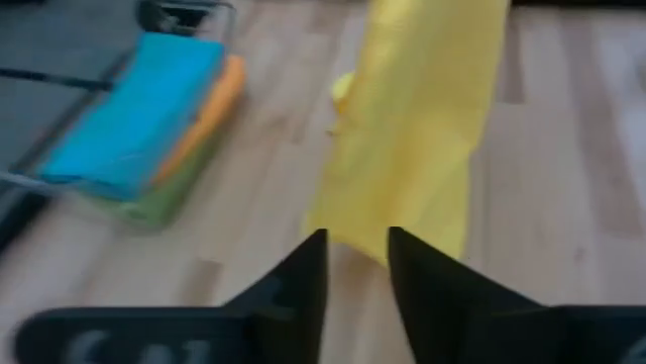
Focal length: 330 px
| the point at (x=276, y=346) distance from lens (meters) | 0.042 |
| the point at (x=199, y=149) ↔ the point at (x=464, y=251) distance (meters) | 0.282 |
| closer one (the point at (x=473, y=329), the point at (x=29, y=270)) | point at (x=473, y=329) |
